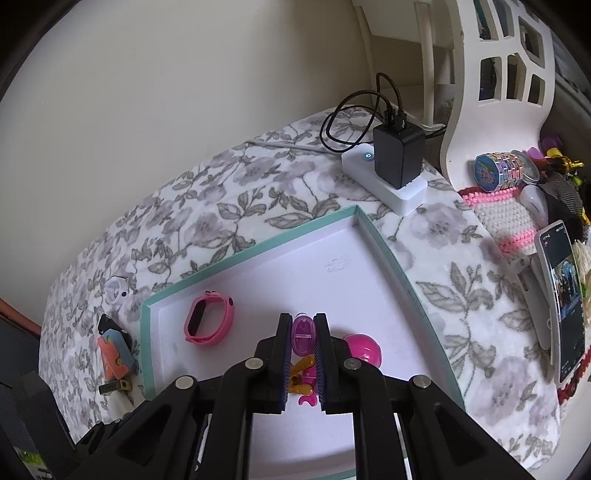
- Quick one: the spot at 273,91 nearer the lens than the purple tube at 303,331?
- no
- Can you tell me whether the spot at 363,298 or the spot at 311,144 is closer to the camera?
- That's the spot at 363,298.
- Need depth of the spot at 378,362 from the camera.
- Roughly 0.147 m.
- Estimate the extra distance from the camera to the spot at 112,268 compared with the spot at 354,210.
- 0.125 m, approximately.
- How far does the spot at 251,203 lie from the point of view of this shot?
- Close to 0.315 m.
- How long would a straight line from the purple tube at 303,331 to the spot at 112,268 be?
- Around 0.461 m, point to point.
